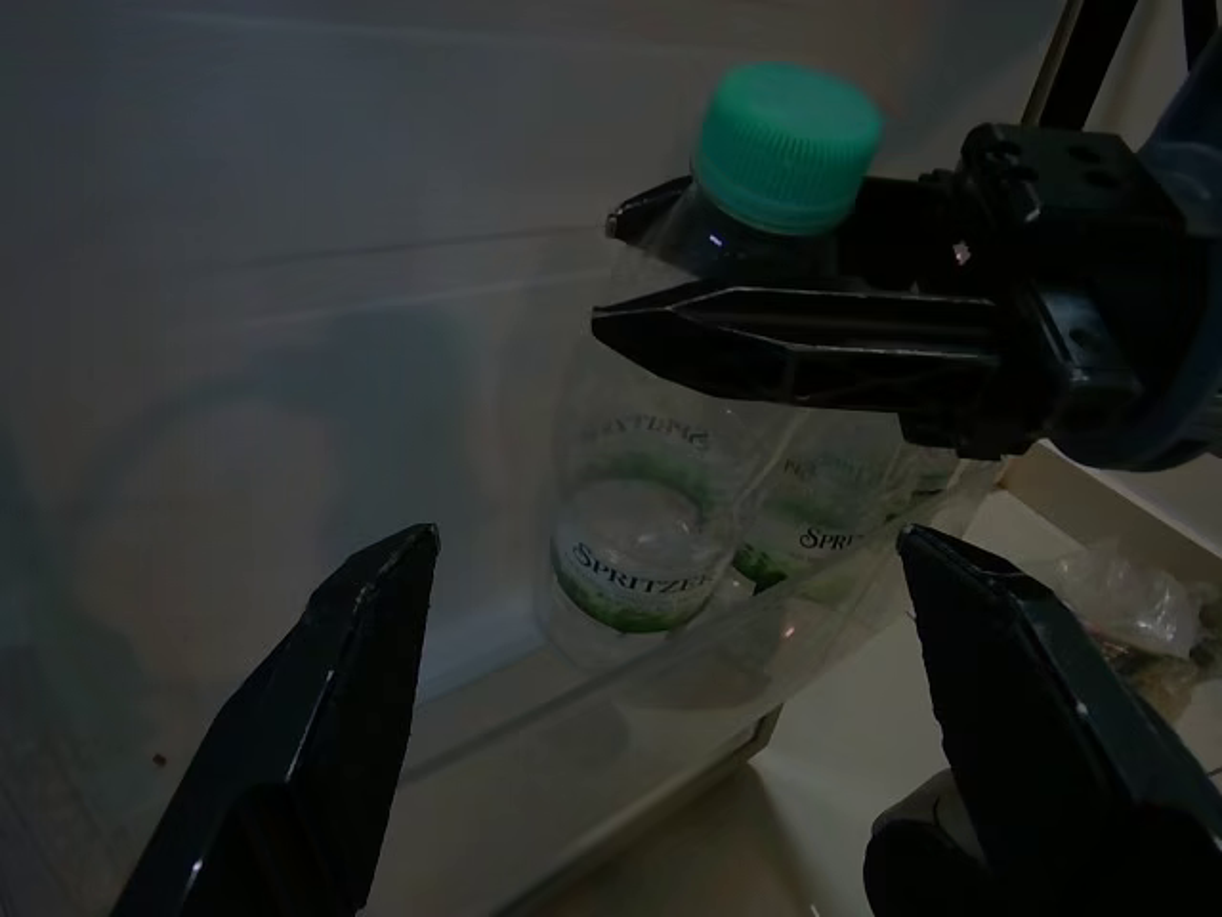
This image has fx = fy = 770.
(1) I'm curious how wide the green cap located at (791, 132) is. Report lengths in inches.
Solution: Just about 1.1 in.
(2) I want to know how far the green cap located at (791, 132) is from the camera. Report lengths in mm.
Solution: Roughly 123 mm.
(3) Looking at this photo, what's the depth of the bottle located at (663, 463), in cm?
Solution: The camera is 18.1 cm from the bottle located at (663, 463).
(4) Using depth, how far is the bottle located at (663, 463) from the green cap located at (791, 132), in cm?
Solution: 8.1 cm or so.
